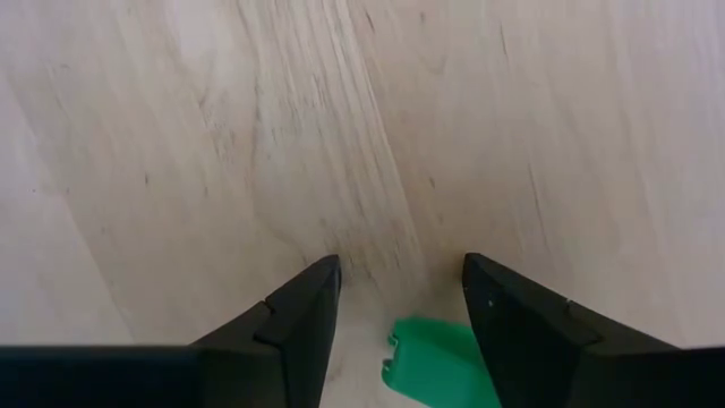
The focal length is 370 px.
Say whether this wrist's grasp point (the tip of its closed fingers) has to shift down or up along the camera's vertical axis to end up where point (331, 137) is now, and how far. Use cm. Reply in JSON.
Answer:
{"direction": "up", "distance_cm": 3.6}

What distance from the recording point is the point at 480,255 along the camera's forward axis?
0.332ft

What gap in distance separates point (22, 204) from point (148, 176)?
0.04 m

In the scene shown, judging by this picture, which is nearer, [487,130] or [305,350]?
[305,350]

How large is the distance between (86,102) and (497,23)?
0.334 feet

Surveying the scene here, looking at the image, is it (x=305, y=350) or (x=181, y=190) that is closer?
(x=305, y=350)

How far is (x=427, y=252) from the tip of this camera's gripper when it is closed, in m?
0.01

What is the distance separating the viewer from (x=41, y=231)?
9.7cm

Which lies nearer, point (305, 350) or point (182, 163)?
point (305, 350)

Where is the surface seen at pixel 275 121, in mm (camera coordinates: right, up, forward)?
(-22, 21, 91)

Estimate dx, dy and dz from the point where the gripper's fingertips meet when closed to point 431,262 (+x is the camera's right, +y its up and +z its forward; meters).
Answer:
(0.008, 0.003, -0.008)

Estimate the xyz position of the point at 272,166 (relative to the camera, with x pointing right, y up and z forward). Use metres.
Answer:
(-0.023, 0.010, 0.094)

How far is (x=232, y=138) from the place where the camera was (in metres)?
0.09

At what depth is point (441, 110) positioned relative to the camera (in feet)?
0.30

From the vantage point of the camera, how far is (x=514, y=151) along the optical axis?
0.309 feet

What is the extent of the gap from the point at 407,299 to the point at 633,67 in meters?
0.08

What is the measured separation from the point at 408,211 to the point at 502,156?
0.03 metres

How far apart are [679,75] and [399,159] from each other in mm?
72

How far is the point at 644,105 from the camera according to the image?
0.302ft

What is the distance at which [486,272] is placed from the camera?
9.0 centimetres

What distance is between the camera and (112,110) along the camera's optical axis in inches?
3.54

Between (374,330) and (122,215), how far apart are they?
0.07 m

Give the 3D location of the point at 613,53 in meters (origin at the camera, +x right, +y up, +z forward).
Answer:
(0.061, 0.037, 0.089)

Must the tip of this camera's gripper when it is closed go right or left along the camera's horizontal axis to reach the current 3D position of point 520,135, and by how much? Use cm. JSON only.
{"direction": "right", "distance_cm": 2.9}

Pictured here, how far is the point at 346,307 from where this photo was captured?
104 millimetres
